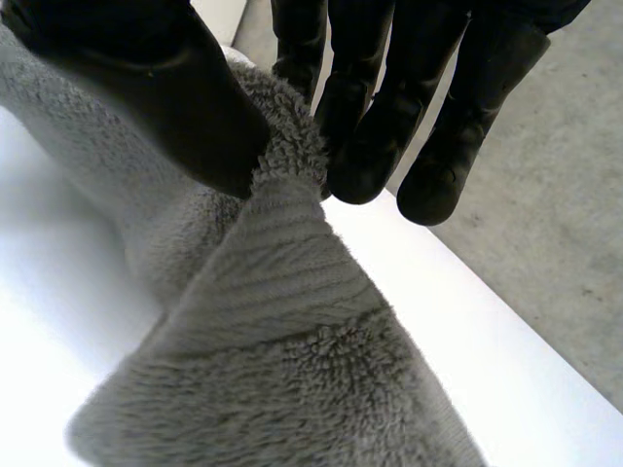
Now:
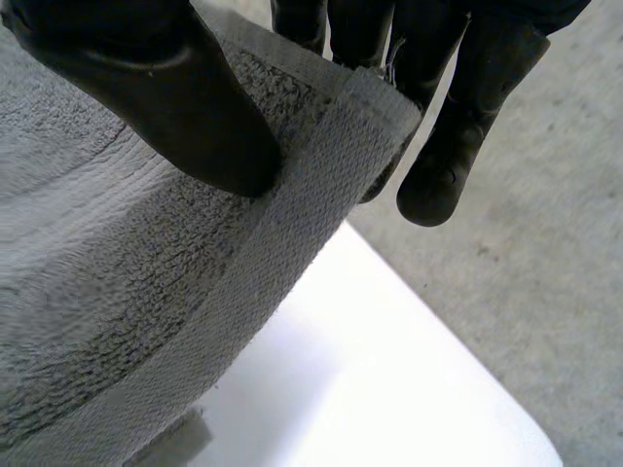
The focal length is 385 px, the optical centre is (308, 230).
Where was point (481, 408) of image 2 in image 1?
[590, 420]
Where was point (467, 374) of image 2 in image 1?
[576, 392]
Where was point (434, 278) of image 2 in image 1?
[544, 312]
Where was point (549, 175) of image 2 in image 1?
out of view
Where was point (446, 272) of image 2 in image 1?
[554, 308]
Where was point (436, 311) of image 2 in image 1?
[546, 339]
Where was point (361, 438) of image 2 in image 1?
[493, 434]
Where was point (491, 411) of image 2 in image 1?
[599, 423]
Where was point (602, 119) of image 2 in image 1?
out of view
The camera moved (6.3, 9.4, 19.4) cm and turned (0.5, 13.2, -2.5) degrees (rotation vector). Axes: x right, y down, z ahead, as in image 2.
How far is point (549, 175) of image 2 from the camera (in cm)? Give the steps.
In image 1: out of view, so can't triangulate
Depth ~ 44.7 cm
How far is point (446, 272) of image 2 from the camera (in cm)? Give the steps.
In image 1: (554, 308)
Lens distortion: small
With the camera's turn undone = (554, 308) rotated by (-0.5, -13.2, 2.5) degrees = (441, 311)
Disparity in y = 311 - 272 = 39 px
Pixels from centre = 311 - 230 = 81 px
Depth = (focal length * move down - pixels from centre * move ahead) / disparity = (385 * 9.4 - 81 * 19.4) / 39 = (3619 - 1571.4) / 39 = 2047.6 / 39 = 52.5 cm
